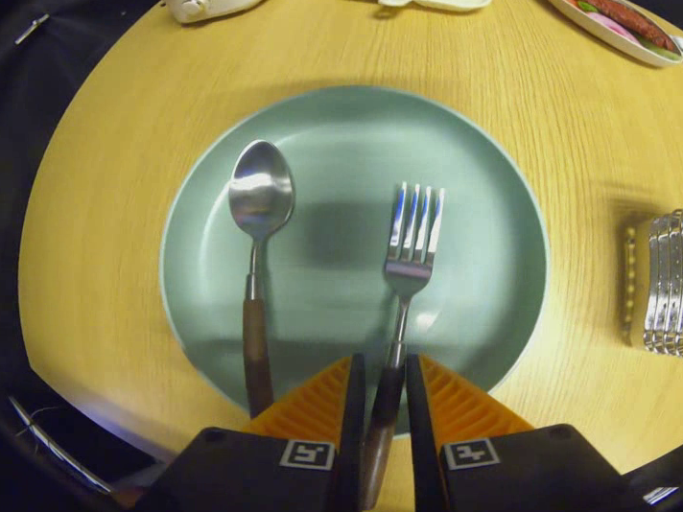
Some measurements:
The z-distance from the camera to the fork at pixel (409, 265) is 157 mm.
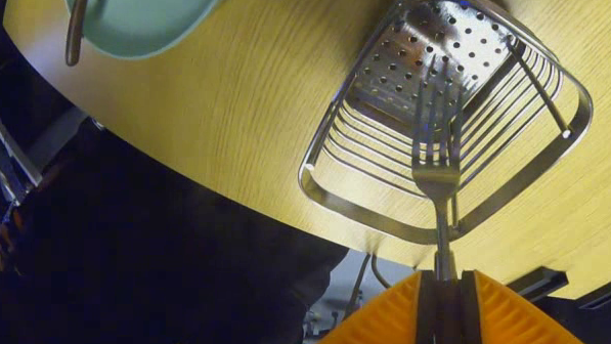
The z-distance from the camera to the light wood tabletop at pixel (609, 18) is 107 mm.
